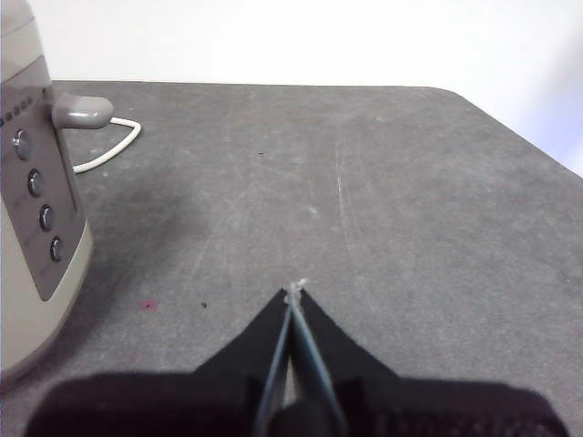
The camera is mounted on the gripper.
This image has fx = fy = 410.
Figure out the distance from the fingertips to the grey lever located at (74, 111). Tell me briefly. About 17.0 centimeters.
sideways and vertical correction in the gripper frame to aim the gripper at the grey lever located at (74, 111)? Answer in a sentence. It's 12.0 centimeters to the left and 4.5 centimeters up in the gripper's frame.
